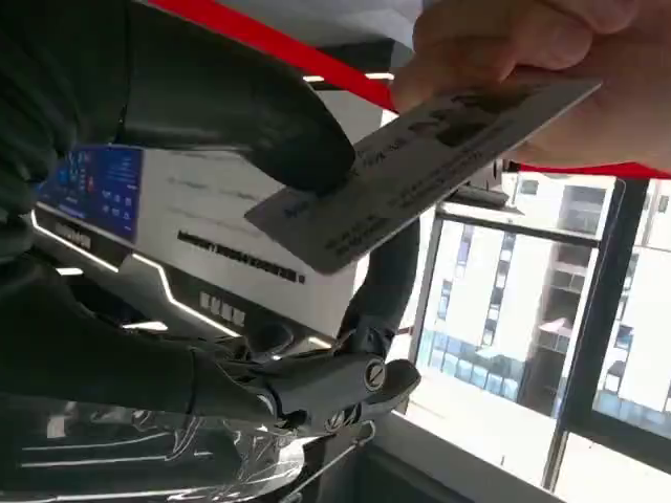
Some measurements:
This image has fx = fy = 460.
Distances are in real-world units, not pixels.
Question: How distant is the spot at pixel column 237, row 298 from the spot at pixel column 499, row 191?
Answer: Estimated: 289 cm.

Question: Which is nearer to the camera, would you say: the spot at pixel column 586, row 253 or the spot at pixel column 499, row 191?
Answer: That would be the spot at pixel column 499, row 191.

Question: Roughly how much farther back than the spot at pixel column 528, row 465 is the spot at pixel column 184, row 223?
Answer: Estimated 84 cm.

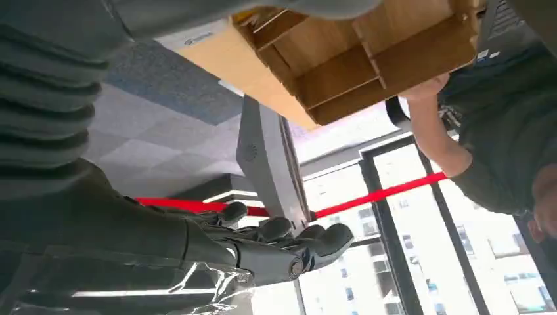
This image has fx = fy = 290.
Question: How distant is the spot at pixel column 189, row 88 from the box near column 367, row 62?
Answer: Estimated: 157 cm.

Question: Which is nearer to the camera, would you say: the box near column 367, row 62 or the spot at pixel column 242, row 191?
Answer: That would be the box near column 367, row 62.

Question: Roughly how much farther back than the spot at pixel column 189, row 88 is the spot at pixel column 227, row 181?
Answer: Estimated 163 cm.

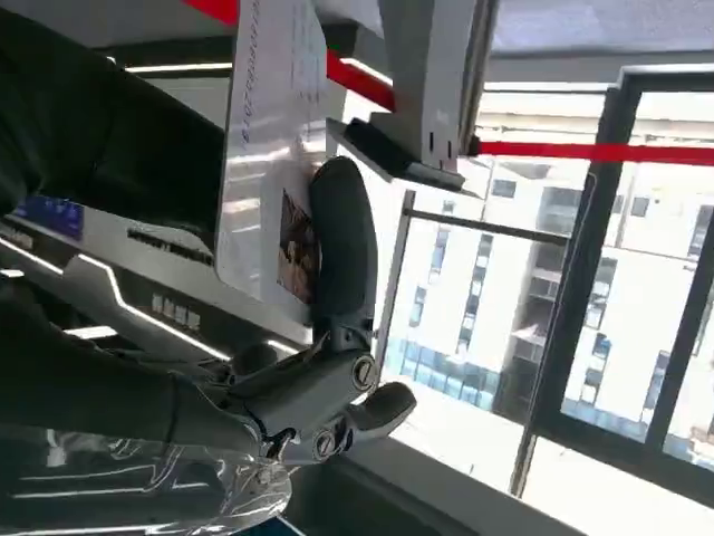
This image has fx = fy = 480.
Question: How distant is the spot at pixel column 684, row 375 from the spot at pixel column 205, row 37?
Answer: Estimated: 392 cm.

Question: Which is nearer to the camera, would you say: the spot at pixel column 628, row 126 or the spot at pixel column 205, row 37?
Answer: That would be the spot at pixel column 628, row 126.

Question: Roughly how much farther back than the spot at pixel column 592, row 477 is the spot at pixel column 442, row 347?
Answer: Estimated 61 cm.

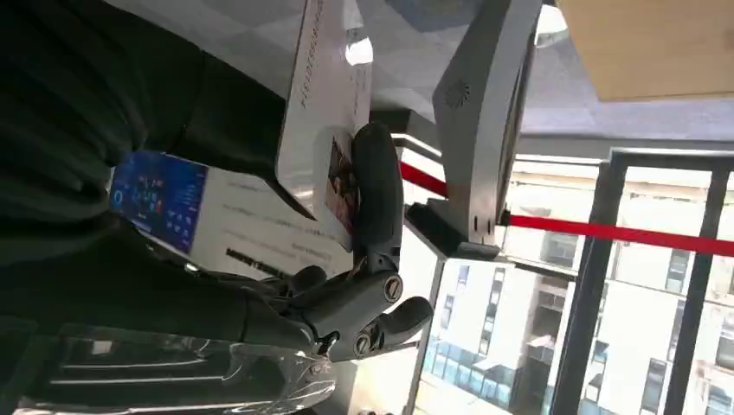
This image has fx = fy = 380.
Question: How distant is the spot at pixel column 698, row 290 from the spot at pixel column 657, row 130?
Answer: Estimated: 119 cm.

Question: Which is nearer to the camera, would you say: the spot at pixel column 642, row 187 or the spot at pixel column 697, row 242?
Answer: That would be the spot at pixel column 697, row 242.

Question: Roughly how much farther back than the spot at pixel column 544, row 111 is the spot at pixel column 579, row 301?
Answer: Estimated 39 cm.

